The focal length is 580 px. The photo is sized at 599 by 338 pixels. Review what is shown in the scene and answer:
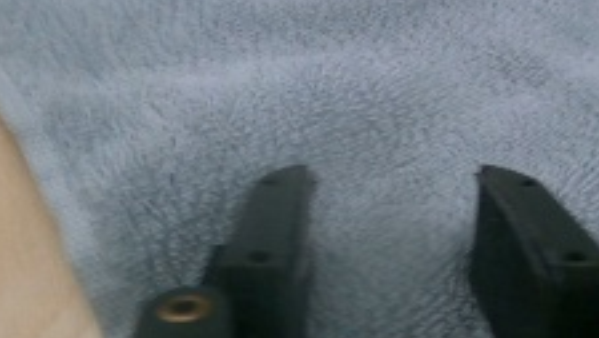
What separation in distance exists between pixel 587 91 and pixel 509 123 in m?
0.029

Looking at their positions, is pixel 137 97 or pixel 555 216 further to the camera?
pixel 137 97

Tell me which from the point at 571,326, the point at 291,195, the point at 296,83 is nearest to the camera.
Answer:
the point at 571,326

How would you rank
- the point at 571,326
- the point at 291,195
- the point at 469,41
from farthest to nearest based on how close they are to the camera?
the point at 469,41 → the point at 291,195 → the point at 571,326

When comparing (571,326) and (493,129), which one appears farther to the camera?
(493,129)

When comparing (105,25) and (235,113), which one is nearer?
(235,113)

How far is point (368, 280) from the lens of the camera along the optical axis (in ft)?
0.313

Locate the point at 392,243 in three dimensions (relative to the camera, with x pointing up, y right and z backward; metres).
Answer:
(-0.013, 0.016, -0.099)

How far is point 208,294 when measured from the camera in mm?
70

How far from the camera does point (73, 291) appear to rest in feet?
0.340

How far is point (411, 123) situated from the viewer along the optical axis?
4.76 inches

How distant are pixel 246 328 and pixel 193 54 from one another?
7.9 cm

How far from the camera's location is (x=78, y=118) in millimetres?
119

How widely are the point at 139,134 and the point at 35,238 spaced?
28mm

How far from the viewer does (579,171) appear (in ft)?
0.405

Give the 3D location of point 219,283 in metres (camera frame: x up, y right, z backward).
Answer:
(-0.014, -0.010, -0.072)

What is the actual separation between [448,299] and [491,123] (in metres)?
0.050

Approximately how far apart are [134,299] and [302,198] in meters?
0.030

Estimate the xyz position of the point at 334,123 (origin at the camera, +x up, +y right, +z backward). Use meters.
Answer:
(0.009, 0.007, -0.114)

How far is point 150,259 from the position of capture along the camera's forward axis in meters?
0.091

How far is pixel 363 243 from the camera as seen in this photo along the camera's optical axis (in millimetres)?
99

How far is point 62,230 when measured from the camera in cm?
10.9
